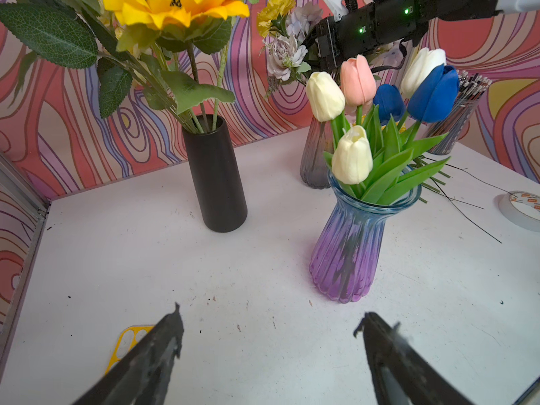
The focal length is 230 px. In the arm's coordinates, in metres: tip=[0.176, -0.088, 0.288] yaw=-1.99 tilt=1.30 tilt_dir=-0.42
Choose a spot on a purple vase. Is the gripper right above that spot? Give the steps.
Purple vase: pixel (347, 248)
Spot straight below the gripper: below the picture
Offset right in the picture ≈ 0.104 m
Offset up in the picture ≈ 0.144 m
Picture right, in the arm's axes = (cos(yaw), sin(yaw)) = (cos(-1.99), sin(-1.99)) = (-0.407, -0.913)
Picture up, in the arm's axes = (-sin(yaw), cos(yaw)) = (0.913, -0.407)
Move = offset right * picture right + offset up * picture up = 0.104 * (-0.407, -0.913) + 0.144 * (0.913, -0.407) = (0.089, -0.154) m
New position = tip + move = (0.176, -0.088) + (0.089, -0.154) = (0.265, -0.242) m
Length of the move = sqrt(0.089^2 + (-0.154)^2) = 0.178 m
Lined up (within 0.02 m)? 0.178 >= 0.02, so no
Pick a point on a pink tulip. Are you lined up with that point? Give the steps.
Pink tulip: pixel (356, 76)
Spot straight below the gripper: below the picture
Offset right in the picture ≈ 0.086 m
Offset up in the picture ≈ 0.205 m
Picture right, in the arm's axes = (cos(yaw), sin(yaw)) = (cos(-1.99), sin(-1.99)) = (-0.407, -0.913)
Picture up, in the arm's axes = (-sin(yaw), cos(yaw)) = (0.913, -0.407)
Move = offset right * picture right + offset up * picture up = 0.086 * (-0.407, -0.913) + 0.205 * (0.913, -0.407) = (0.152, -0.162) m
New position = tip + move = (0.176, -0.088) + (0.152, -0.162) = (0.328, -0.250) m
Length of the move = sqrt(0.152^2 + (-0.162)^2) = 0.222 m
Lined up (within 0.02 m)? 0.222 >= 0.02, so no
